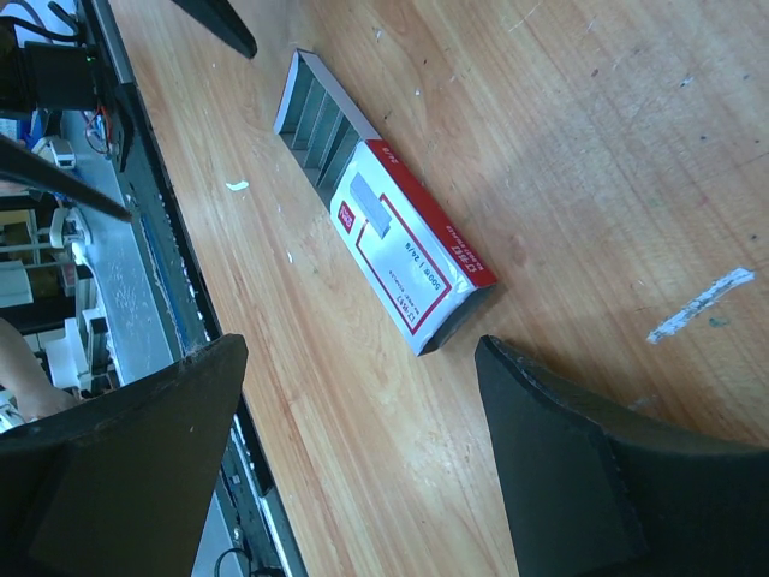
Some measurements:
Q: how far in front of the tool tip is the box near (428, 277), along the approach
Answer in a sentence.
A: The fingertips would draw even with the box near (428, 277) after a forward move of 1.7cm.
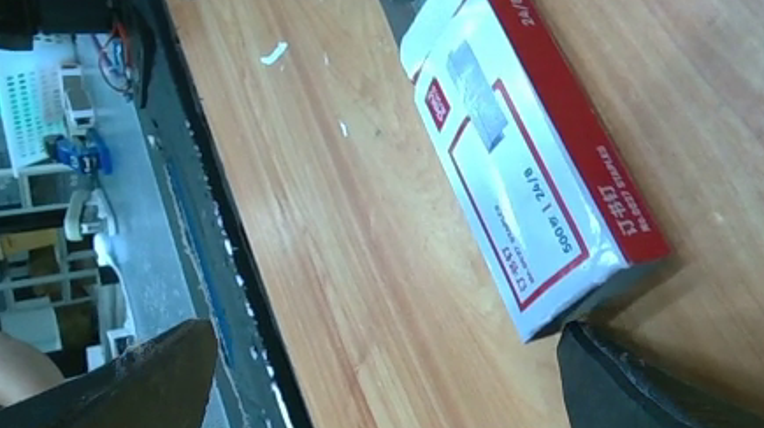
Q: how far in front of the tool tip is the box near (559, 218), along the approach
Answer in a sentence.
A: The fingertips would draw even with the box near (559, 218) after a forward move of 0.9cm.
